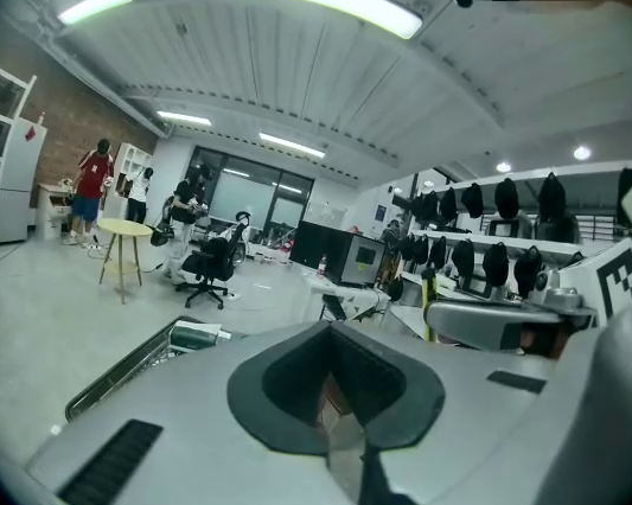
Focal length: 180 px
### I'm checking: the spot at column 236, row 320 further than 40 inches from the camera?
yes

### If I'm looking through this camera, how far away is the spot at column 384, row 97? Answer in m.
Somewhere near 1.544 metres.

